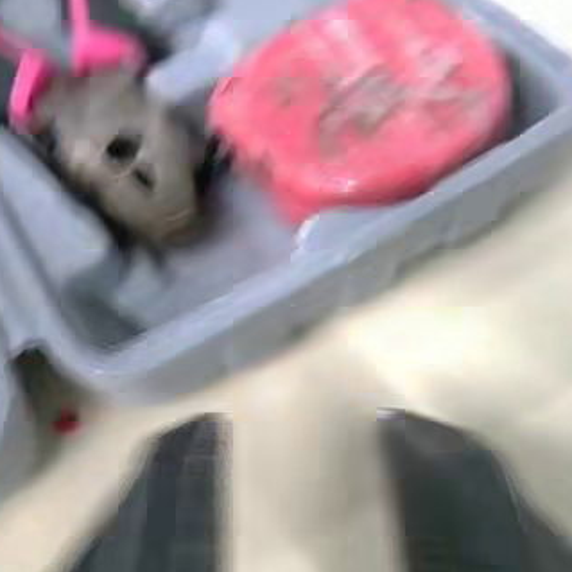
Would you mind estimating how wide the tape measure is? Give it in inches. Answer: 2.2 inches
